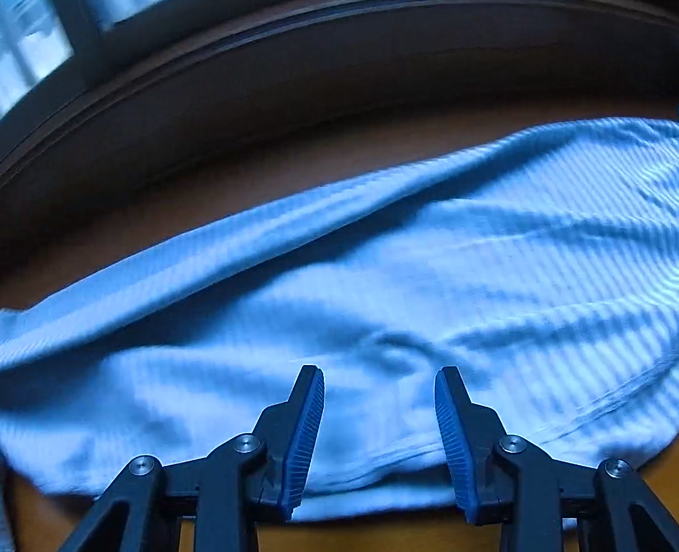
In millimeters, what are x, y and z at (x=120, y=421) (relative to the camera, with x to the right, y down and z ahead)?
(-120, 77, 154)

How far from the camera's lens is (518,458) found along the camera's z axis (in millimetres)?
66

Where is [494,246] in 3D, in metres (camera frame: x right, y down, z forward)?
(0.076, -0.014, 0.165)

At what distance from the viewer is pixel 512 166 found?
0.623 ft

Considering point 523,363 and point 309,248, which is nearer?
point 523,363

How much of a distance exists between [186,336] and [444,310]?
0.432 feet

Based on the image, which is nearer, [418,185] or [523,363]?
[523,363]

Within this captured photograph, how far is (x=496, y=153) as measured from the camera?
185 mm

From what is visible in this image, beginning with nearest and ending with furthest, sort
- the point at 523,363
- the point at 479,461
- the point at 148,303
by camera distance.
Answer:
the point at 479,461, the point at 523,363, the point at 148,303

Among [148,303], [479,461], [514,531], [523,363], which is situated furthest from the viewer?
[148,303]

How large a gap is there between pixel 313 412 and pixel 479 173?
157 mm

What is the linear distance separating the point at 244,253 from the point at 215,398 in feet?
0.235

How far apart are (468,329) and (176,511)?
0.399 feet

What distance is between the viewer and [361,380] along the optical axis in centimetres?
14.3

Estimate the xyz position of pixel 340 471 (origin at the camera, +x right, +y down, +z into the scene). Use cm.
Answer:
(-0.1, 7.3, 11.9)

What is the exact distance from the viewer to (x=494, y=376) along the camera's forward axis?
12.5 cm

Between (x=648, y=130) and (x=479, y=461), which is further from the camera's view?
(x=648, y=130)

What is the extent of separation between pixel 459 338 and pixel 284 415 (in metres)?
0.078

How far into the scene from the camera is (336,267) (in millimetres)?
176

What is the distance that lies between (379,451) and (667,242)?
18.1cm

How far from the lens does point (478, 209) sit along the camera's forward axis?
0.175 metres

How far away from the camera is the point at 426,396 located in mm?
129

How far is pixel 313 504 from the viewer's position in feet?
0.386
